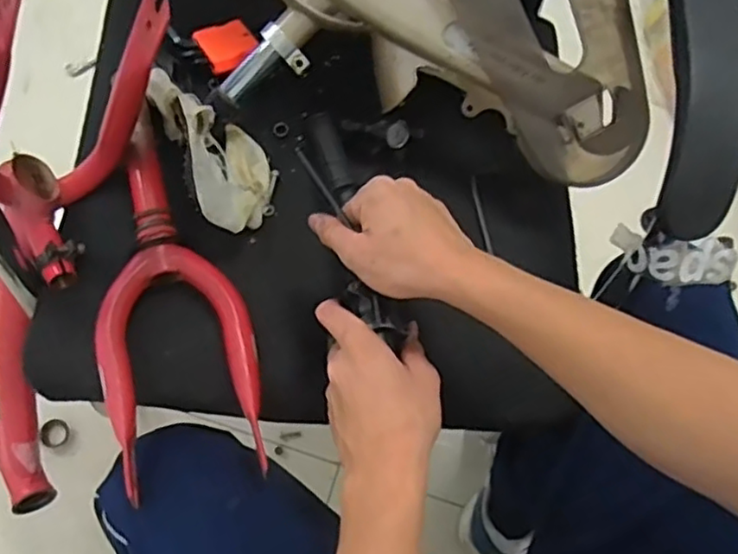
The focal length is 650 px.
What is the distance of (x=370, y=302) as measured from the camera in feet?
1.569

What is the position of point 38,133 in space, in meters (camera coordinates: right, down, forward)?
(-0.574, -0.248, 1.122)

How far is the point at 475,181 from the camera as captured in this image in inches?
24.14

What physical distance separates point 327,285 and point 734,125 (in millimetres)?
320

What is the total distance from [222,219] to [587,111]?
0.309m

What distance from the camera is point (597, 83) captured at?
0.550 metres

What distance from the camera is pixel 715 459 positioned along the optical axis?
34.8 centimetres

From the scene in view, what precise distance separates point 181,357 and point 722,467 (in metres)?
0.393

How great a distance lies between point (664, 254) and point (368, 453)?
0.254m

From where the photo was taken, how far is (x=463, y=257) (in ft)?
1.407

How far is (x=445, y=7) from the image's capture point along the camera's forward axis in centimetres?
52.5

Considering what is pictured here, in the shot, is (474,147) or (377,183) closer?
(377,183)

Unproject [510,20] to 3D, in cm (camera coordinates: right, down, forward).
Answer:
(10.8, -19.6, 53.0)

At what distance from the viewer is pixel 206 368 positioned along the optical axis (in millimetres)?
542

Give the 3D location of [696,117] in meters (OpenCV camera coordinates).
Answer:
(0.207, -0.101, 0.442)

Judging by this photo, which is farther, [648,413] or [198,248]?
[198,248]

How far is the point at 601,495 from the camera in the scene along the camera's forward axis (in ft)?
1.790

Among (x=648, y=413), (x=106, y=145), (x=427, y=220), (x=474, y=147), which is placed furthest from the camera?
(x=474, y=147)

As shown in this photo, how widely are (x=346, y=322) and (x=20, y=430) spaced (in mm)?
437

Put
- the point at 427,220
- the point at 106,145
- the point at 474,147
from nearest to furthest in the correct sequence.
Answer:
the point at 427,220 < the point at 106,145 < the point at 474,147

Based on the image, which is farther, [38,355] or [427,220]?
[38,355]

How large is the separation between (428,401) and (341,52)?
374 mm

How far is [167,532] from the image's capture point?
466 millimetres
